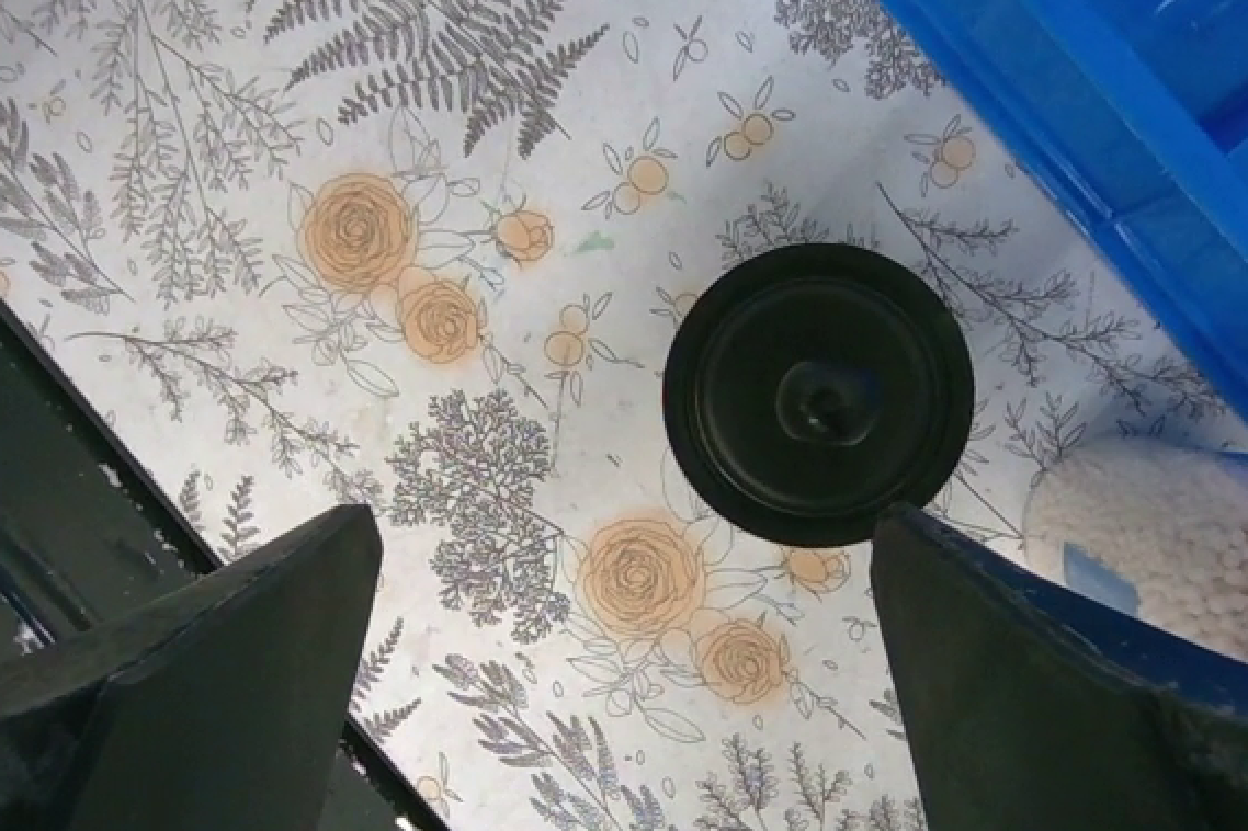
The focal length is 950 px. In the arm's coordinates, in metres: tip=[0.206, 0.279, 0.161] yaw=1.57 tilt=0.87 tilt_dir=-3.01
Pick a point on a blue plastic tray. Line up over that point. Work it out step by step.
Blue plastic tray: at (1240, 36)
Going straight down, the gripper lands at: (704, 444)
Gap right in the image ≈ 0.156 m
Gap up in the image ≈ 0.119 m
Image right, in the arm's axes = (cos(yaw), sin(yaw)) = (cos(1.57), sin(1.57)) = (0.001, 1.000)
Image up, in the arm's axes = (-sin(yaw), cos(yaw)) = (-1.000, 0.001)
Move = gap right * image right + gap up * image up = 0.156 * (0.001, 1.000) + 0.119 * (-1.000, 0.001) = (-0.119, 0.156) m
Goal = tip + move = (0.206, 0.279) + (-0.119, 0.156) = (0.087, 0.435) m
Length of the move = sqrt((-0.119)^2 + 0.156^2) = 0.196 m
Already lined up (within 0.02 m)? 0.196 >= 0.02, so no
